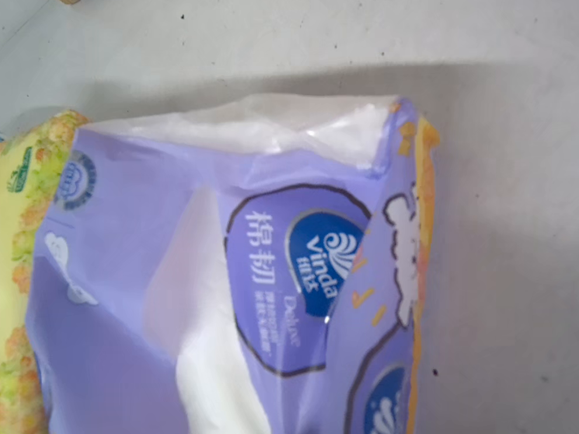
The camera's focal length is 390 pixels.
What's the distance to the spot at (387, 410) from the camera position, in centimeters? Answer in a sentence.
The z-distance from the camera to the spot at (387, 410) is 7.3 cm.
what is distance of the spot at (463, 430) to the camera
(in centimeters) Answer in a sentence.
The spot at (463, 430) sits 9.5 cm from the camera.
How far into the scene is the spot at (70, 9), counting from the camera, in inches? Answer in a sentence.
The distance from the camera to the spot at (70, 9) is 10.9 in.
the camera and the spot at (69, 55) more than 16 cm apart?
yes
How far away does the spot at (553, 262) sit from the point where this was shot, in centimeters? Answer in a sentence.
From the viewpoint of this photo, the spot at (553, 262) is 8.9 cm away.
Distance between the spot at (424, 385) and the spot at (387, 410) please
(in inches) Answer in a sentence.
The spot at (424, 385) and the spot at (387, 410) are 1.4 in apart.
